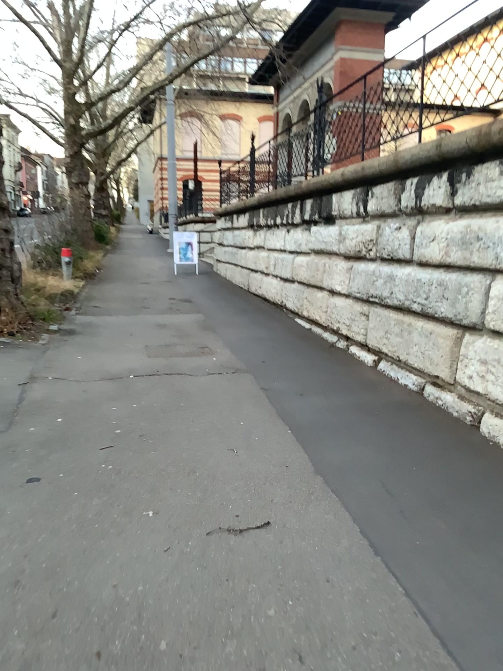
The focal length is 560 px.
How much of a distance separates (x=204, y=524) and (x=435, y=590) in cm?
110

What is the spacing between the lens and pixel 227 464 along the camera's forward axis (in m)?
3.44

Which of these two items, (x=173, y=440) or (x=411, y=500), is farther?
(x=173, y=440)

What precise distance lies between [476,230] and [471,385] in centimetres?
117

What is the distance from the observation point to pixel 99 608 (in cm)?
217

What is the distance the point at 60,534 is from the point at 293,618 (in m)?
1.22

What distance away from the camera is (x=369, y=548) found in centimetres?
256

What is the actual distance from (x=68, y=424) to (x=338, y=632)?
2.59m

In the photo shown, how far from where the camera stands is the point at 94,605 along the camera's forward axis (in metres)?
2.19

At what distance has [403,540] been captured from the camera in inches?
103

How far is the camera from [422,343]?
4828 millimetres

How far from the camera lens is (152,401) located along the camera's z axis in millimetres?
4539

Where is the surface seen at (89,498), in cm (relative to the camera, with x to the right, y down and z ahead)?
(-87, 92, 302)

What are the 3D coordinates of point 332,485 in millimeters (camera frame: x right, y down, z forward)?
(466, 888, 3162)

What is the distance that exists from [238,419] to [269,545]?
164 cm

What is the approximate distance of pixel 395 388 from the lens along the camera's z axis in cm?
498

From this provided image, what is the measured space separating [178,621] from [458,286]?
10.8 feet

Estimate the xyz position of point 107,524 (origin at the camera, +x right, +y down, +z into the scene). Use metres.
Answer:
(-0.71, 0.97, 2.77)

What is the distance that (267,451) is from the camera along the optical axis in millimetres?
3633
